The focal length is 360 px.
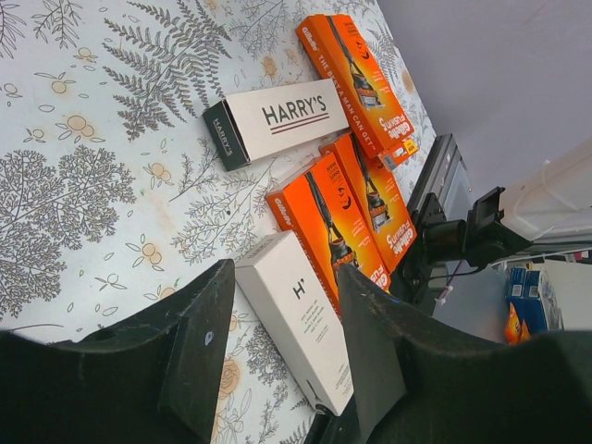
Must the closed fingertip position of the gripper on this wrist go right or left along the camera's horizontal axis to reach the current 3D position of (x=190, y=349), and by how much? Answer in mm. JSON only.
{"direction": "left", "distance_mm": 22}

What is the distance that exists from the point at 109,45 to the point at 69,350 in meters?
0.281

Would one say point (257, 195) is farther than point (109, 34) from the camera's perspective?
Yes

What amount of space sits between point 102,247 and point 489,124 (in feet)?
2.357

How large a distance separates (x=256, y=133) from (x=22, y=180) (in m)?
0.167

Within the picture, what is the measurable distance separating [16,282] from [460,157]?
786 mm

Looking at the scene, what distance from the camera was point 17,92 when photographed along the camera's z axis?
21.4cm

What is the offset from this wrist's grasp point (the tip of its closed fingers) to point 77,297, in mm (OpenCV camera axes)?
(-129, 26, 72)

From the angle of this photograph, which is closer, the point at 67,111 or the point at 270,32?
the point at 67,111

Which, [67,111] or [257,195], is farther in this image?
[257,195]

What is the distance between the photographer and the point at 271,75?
0.380m

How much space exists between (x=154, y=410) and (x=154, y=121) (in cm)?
25.2

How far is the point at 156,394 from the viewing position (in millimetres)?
65

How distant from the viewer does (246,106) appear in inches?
11.83

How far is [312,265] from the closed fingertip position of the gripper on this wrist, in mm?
210

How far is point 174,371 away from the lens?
0.074 metres

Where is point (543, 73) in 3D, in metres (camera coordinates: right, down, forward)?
(0.428, -0.255, 0.603)

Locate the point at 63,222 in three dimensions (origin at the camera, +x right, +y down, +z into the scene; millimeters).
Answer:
(-139, -2, 222)

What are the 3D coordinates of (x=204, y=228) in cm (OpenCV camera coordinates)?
(-6.8, 0.2, 29.4)

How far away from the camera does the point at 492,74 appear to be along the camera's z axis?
0.635 meters

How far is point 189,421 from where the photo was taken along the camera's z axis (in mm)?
85

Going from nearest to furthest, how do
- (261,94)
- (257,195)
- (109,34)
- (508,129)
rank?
1. (109,34)
2. (261,94)
3. (257,195)
4. (508,129)

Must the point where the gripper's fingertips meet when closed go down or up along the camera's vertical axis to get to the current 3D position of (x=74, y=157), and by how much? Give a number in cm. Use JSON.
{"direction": "up", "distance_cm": 6.2}

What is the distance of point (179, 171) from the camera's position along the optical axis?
286 millimetres

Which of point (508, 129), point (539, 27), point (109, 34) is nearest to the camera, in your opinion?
point (109, 34)

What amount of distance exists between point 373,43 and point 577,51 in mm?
323

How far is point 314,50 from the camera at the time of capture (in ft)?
1.363
